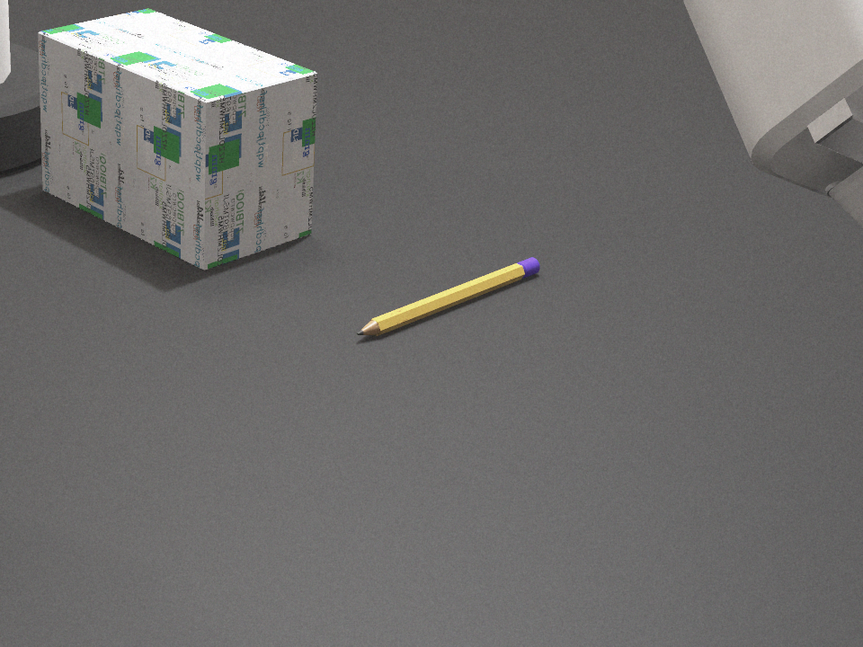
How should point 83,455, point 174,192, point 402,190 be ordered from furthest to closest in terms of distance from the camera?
point 402,190, point 174,192, point 83,455

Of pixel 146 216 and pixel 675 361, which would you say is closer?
pixel 675 361

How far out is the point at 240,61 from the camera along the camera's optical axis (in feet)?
2.722

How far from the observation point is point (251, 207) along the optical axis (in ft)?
2.699

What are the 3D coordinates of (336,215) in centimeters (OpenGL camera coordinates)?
(-4.5, 5.1, -88.2)

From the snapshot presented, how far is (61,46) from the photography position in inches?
33.10

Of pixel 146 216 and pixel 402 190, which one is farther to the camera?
pixel 402 190

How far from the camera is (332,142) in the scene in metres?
0.969

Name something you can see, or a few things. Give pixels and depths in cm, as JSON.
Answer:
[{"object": "box", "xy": [178, 135], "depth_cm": 80.0}]

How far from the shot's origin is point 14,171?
905 mm

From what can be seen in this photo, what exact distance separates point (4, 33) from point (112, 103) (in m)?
0.117

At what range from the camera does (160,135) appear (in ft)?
2.653

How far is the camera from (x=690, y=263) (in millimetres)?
857

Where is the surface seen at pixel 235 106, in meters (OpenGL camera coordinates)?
(-0.084, 0.093, -0.794)

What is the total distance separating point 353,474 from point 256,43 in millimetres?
501

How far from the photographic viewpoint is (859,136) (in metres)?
0.426

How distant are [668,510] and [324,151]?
0.363m

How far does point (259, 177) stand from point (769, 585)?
0.314 meters
